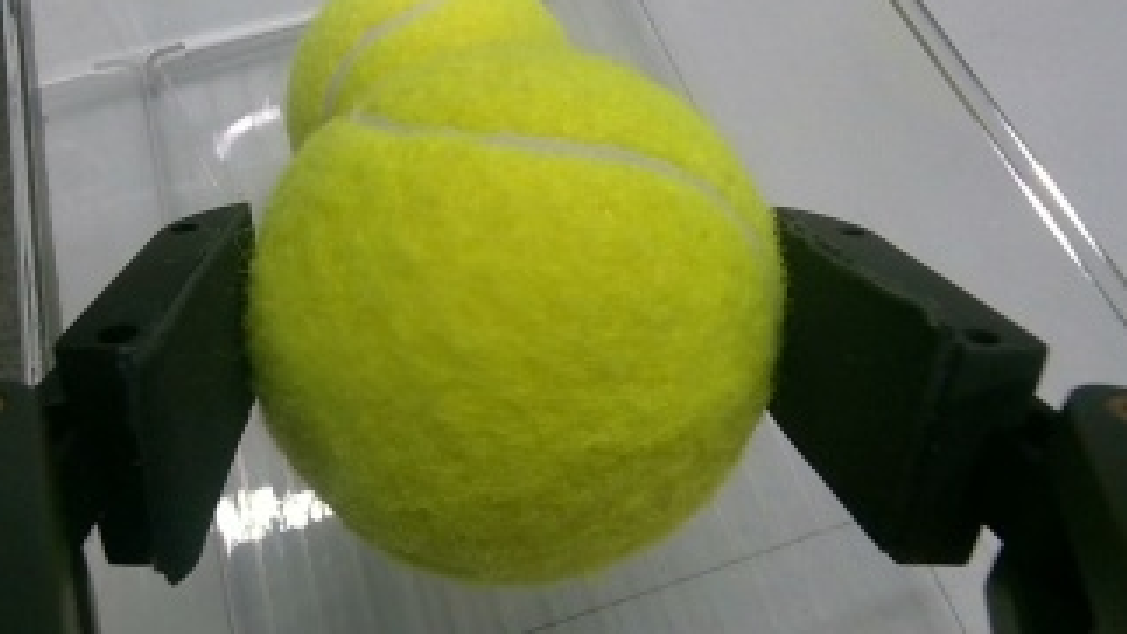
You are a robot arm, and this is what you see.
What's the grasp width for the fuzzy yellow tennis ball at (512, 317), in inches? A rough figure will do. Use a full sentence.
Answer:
The physical width of the fuzzy yellow tennis ball at (512, 317) comes out to 3 in.
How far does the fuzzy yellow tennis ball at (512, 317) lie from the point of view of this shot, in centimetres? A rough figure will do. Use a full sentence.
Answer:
The distance between the lens and the fuzzy yellow tennis ball at (512, 317) is 8 cm.
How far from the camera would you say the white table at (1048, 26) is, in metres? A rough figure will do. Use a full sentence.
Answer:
The distance between the lens and the white table at (1048, 26) is 0.23 m.
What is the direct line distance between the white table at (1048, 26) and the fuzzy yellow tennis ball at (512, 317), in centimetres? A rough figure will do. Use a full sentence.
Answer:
A straight line from the white table at (1048, 26) to the fuzzy yellow tennis ball at (512, 317) would be 24 cm long.
